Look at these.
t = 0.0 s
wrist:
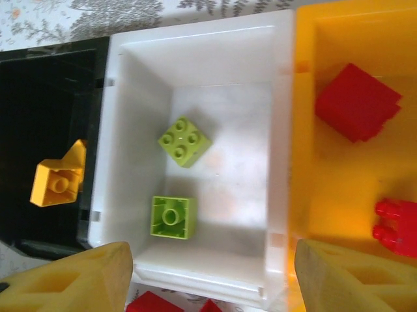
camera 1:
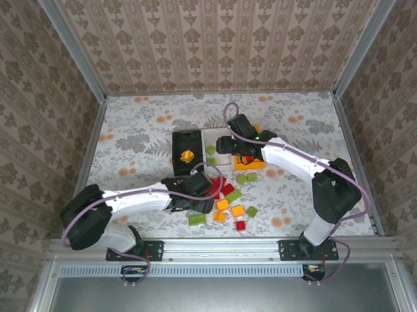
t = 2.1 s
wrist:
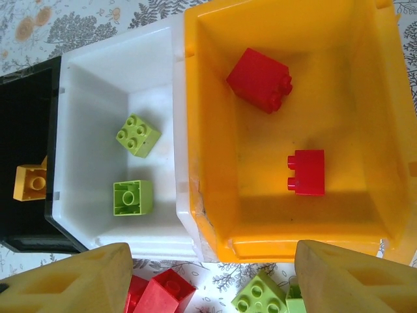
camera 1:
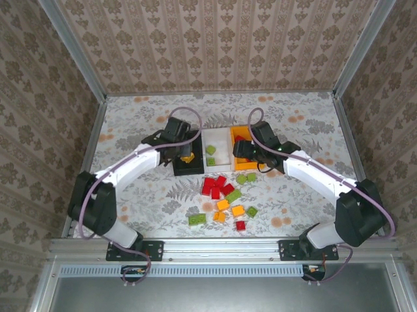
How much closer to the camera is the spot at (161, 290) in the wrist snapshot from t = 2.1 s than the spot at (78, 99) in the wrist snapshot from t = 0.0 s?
6.9 cm
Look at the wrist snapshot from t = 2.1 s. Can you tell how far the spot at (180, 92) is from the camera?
17.1 cm
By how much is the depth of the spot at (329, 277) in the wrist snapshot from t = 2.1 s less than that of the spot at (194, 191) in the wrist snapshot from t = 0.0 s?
15.5 cm
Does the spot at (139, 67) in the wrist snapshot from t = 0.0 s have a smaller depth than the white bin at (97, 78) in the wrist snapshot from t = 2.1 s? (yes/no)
yes
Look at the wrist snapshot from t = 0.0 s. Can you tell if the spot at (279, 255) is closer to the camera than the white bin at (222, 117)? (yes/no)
yes
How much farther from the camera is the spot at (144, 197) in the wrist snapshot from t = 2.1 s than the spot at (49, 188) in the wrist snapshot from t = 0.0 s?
3.8 cm
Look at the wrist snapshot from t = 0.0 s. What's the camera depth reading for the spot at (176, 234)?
20.2 cm
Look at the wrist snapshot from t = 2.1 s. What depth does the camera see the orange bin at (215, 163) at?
17.9 cm
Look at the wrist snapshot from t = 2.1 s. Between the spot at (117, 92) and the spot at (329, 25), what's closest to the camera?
the spot at (329, 25)
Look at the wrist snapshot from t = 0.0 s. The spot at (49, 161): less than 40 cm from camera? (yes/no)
yes
